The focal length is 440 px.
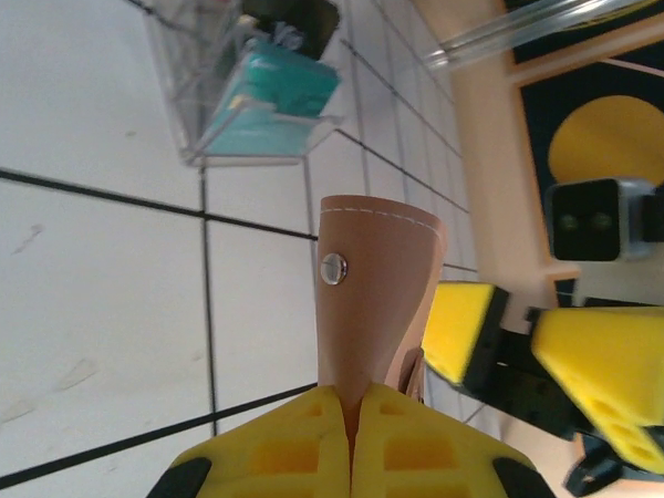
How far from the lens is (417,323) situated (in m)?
0.103

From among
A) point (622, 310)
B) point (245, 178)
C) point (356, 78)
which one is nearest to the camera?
point (622, 310)

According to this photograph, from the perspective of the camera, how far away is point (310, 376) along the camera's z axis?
0.926ft

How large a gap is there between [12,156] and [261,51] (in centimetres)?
11.2

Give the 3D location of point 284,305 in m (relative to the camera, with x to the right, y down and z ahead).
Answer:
(-0.029, 0.035, 0.272)

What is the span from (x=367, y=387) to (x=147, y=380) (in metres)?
0.129

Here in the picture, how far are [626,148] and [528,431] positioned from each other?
48.5 centimetres

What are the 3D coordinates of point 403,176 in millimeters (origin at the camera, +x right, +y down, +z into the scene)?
(80, -81, 493)

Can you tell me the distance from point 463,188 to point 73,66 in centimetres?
64.7

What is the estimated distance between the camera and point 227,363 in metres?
0.224

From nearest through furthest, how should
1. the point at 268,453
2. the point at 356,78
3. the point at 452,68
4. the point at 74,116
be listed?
the point at 268,453, the point at 74,116, the point at 356,78, the point at 452,68

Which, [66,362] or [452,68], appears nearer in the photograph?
[66,362]

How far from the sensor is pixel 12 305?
146 mm

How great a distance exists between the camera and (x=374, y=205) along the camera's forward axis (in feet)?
0.310

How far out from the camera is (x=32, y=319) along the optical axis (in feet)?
0.493

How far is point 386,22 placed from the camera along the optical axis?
21.01 inches

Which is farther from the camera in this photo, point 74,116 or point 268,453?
point 74,116

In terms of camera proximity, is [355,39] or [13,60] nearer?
[13,60]

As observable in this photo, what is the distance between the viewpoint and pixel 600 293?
21.6cm

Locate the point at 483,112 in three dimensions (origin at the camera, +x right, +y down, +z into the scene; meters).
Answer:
(0.280, -0.253, 0.807)

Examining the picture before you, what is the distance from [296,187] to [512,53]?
67.9 cm

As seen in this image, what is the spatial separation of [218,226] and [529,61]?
755mm

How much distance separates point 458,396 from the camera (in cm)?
53.7
